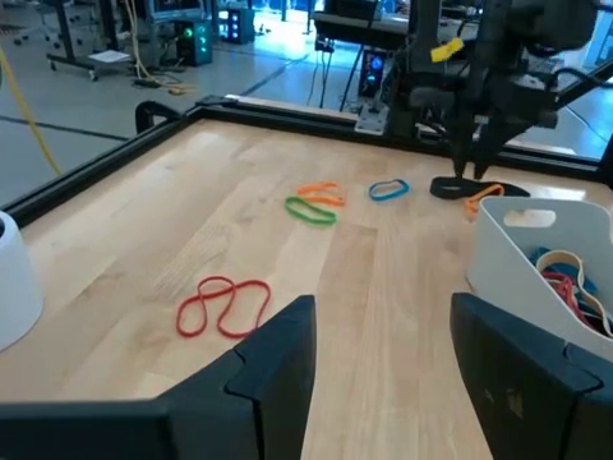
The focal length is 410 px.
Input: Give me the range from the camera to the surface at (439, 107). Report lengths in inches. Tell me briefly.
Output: From the lens, the surface at (439, 107) is about 17.9 inches away.
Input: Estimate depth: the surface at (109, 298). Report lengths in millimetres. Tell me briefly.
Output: The surface at (109, 298) appears at a camera distance of 352 millimetres.
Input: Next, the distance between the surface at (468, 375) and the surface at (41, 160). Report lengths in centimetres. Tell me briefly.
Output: The surface at (41, 160) lies at a distance from the surface at (468, 375) of about 276.2 centimetres.
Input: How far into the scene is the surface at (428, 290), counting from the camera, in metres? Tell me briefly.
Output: Looking through the camera, the surface at (428, 290) is about 0.385 metres away.
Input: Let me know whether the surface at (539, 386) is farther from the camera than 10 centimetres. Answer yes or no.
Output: no
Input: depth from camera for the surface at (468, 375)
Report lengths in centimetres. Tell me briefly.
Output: Along the camera's viewing axis, the surface at (468, 375) is 9.2 centimetres out.
